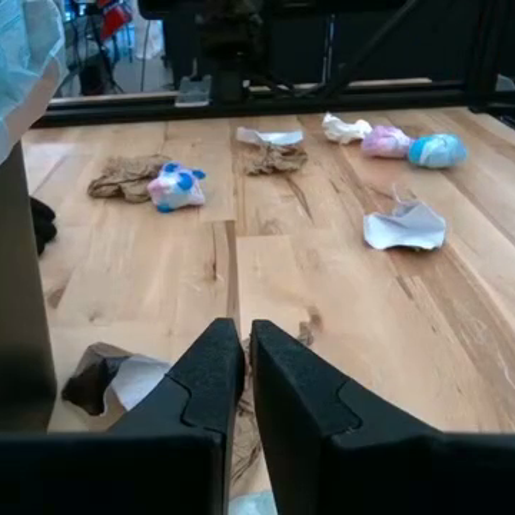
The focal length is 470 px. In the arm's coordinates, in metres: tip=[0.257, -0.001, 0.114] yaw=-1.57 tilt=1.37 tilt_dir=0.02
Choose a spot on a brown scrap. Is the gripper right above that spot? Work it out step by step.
Brown scrap: pixel (128, 172)
Spot straight below the gripper: below the image
Offset right in the image ≈ -0.103 m
Offset up in the image ≈ 0.390 m
Image right, in the arm's axes = (cos(yaw), sin(yaw)) = (cos(-1.57), sin(-1.57)) = (0.001, -1.000)
Image up, in the arm's axes = (-sin(yaw), cos(yaw)) = (1.000, 0.001)
Move = offset right · image right + offset up · image up = -0.103 · (0.001, -1.000) + 0.390 · (1.000, 0.001) = (0.390, 0.103) m
Target = tip + move = (0.257, -0.001) + (0.390, 0.103) = (0.647, 0.102) m
Distance to move = √(0.390² + 0.103²) = 0.403 m
Lined up (within 0.02 m)? 0.403 ≥ 0.02, so no
